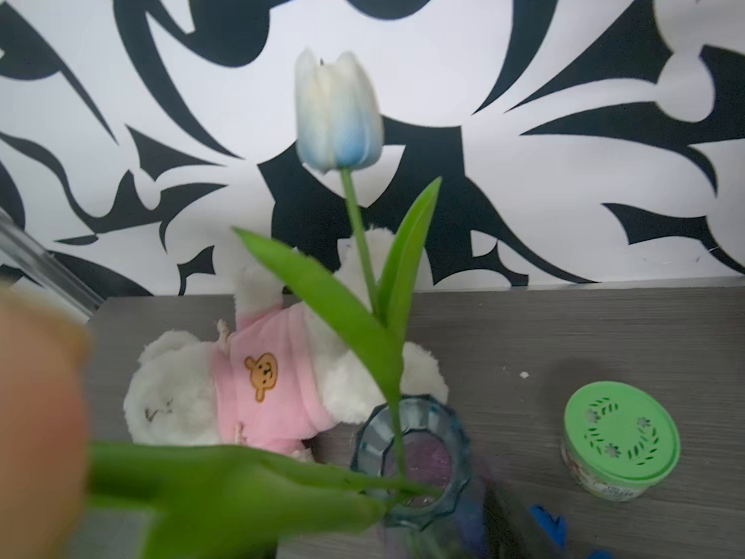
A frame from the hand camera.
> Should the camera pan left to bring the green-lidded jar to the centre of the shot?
no
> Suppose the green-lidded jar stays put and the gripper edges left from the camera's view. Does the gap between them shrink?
no
